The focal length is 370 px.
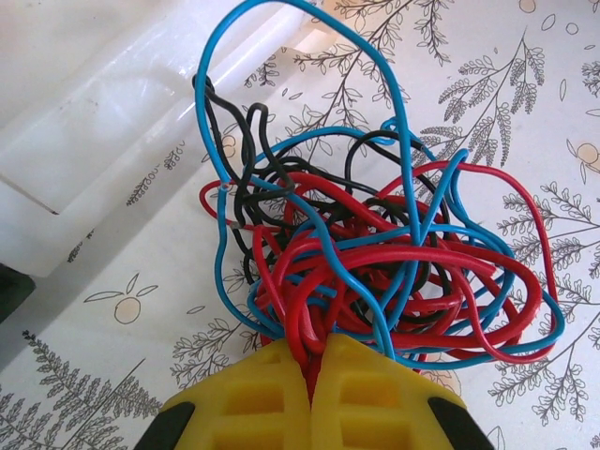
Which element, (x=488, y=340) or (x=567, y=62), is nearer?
(x=488, y=340)

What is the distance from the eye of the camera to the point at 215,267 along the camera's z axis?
0.12 meters

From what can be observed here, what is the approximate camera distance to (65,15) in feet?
0.45

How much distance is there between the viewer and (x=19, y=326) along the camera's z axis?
11.2cm

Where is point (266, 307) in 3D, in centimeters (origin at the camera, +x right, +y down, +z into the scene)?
(-1.0, 2.2, 9.6)

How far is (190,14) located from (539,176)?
5.43 inches

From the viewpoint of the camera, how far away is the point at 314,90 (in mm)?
142

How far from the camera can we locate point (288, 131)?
13.7cm

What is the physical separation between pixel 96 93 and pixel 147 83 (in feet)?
0.04

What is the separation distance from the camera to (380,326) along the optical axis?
82mm

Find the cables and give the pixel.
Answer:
(375, 253)

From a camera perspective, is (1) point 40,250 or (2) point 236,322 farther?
(2) point 236,322

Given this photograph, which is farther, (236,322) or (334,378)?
(236,322)

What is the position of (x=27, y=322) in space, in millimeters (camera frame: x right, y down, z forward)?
(-86, 30, 112)

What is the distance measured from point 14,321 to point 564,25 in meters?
0.24

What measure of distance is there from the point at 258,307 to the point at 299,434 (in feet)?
0.15

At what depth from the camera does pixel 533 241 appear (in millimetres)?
137

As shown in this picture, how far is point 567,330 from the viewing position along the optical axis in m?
0.13
